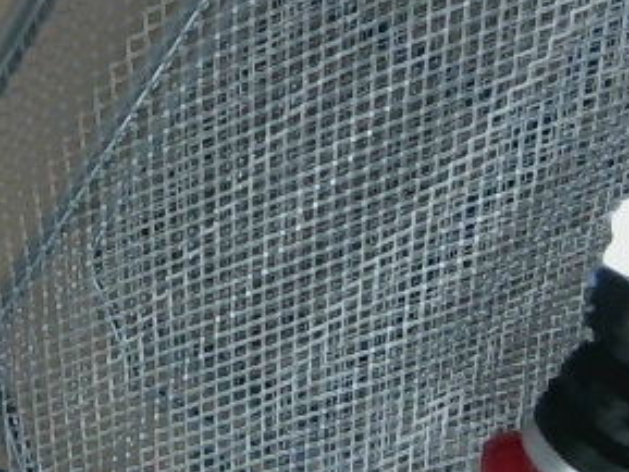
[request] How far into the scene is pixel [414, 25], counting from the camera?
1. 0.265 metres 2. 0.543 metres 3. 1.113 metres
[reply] 1.
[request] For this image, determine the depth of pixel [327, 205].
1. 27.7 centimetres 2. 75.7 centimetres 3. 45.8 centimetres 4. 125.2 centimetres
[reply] 1.
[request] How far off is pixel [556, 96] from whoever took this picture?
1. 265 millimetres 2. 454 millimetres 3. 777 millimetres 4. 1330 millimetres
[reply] 1.
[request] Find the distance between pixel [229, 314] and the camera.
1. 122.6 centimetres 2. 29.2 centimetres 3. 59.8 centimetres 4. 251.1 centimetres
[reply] 2.
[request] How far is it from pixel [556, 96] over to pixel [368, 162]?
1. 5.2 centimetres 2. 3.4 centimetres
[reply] 1.
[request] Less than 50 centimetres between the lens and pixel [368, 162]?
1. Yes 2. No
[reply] 1.
